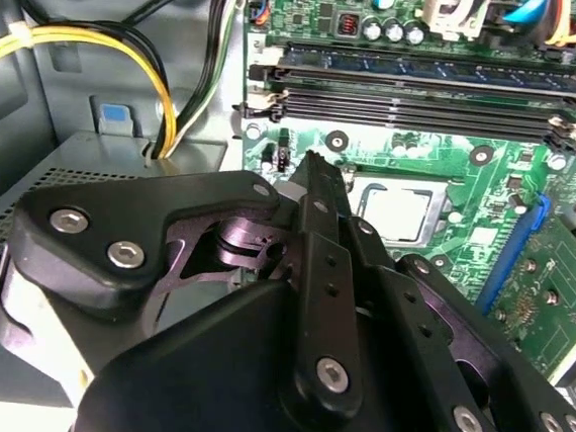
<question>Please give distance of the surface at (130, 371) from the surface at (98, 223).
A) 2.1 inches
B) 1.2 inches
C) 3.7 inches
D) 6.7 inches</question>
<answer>B</answer>
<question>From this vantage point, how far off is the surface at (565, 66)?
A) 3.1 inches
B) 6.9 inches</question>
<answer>B</answer>
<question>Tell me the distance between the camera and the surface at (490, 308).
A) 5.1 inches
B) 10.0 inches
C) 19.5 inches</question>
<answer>B</answer>
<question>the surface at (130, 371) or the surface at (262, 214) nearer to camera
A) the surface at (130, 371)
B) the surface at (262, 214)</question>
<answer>A</answer>
